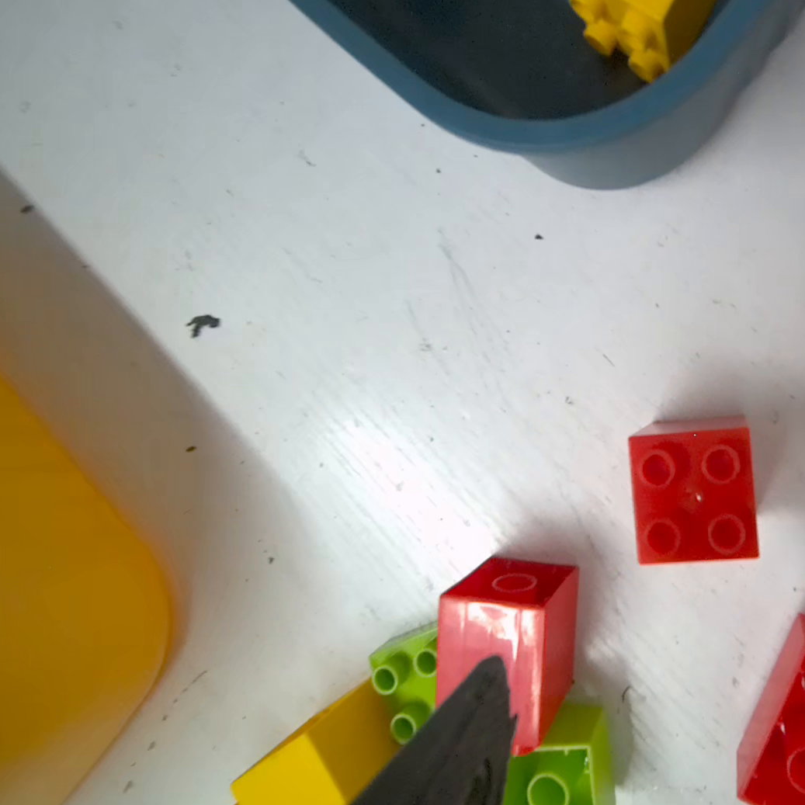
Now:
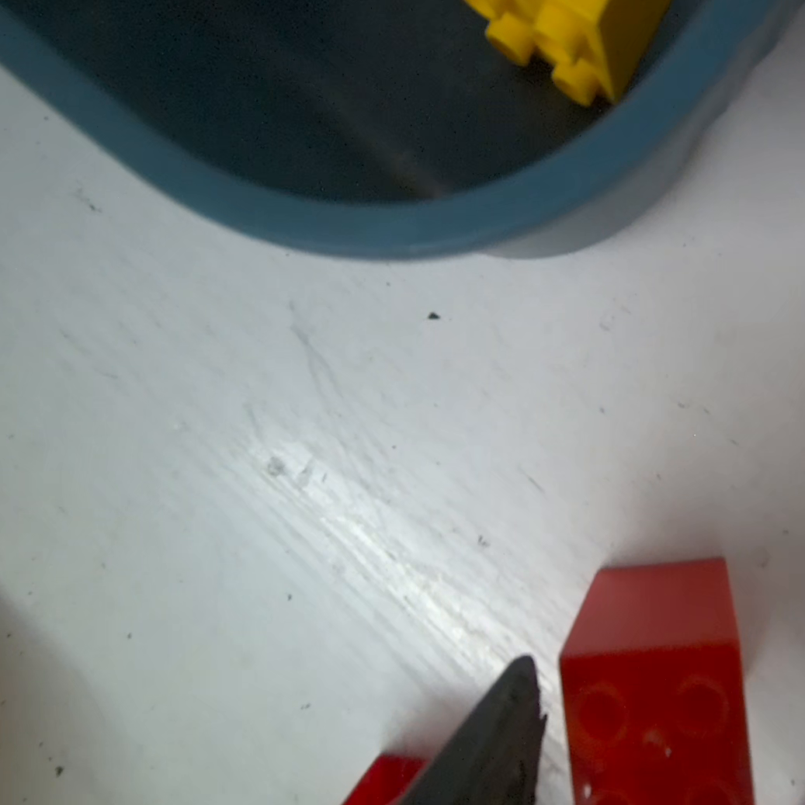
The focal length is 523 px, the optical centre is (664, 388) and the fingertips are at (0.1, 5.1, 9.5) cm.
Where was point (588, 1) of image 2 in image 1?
[656, 7]
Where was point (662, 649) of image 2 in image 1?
[698, 431]
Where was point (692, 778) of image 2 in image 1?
[714, 513]
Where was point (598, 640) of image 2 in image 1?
[652, 430]
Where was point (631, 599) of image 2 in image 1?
[675, 424]
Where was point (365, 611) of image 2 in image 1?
[483, 450]
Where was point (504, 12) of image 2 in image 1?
[599, 18]
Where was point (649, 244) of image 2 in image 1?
[694, 184]
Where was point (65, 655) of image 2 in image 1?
[278, 477]
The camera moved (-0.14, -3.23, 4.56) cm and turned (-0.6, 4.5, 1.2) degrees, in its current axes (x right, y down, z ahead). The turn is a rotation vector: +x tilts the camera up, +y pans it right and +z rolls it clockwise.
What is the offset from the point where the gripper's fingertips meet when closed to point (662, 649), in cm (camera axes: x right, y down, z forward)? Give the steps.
Match in image 1: (698, 431)
Lens distortion: small
With the camera's turn undone = (698, 431) rotated by (0.6, -4.5, -1.2) degrees = (658, 425)
Shift in y = 425 − 649 = -224 px
Pixels from centre = 425 − 388 = 37 px
Depth = (focal length × move down − pixels from centre × move ahead) / shift = (523 × (-3.23) − 37 × 4.56) / (-224) = (-1689.29 − 168.72) / (-224) = -1858.01 / (-224) = 8.3 cm
Right of the camera ≈ 0.0 cm
Down from the camera ≈ 3.9 cm
Offset = (right, down, depth) − fingertips = (0.0, 3.9, 8.3) − (0.1, 5.1, 9.5) = (-0.1, -1.2, -1.2) cm
Between the fingers? maybe
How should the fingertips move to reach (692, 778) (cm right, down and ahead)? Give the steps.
Match in image 1: (714, 513)
Lens distortion: small
With the camera's turn undone = (714, 513) rotated by (0.6, -4.5, -1.2) degrees = (675, 506)
Shift in y = 506 − 778 = -272 px
Pixels from centre = 506 − 388 = 118 px
Depth = (focal length × move down − pixels from centre × move ahead) / shift = (523 × (-3.23) − 118 × 4.56) / (-272) = (-1689.29 − 538.08) / (-272) = -2227.37 / (-272) = 8.2 cm
Right of the camera ≈ 0.4 cm
Down from the camera ≈ 5.7 cm
Offset = (right, down, depth) − fingertips = (0.4, 5.7, 8.2) − (0.1, 5.1, 9.5) = (0.3, 0.6, -1.3) cm
Between the fingers? yes
